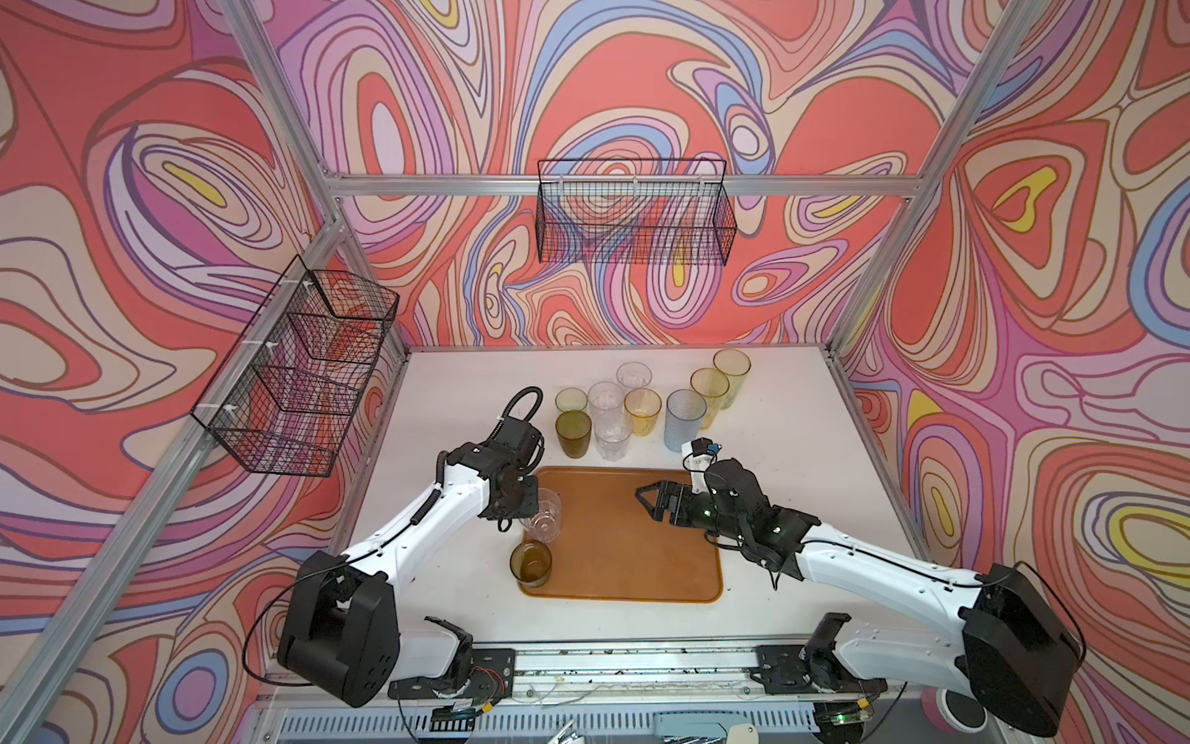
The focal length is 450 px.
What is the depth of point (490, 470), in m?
0.58
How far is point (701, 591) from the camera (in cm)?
83.4
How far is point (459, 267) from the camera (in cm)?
108.0
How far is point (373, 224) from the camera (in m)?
0.98
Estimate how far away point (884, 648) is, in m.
0.57
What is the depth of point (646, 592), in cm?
83.4
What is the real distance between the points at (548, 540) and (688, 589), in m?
0.28
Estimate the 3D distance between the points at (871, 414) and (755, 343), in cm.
33.7
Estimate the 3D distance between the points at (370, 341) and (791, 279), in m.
0.95
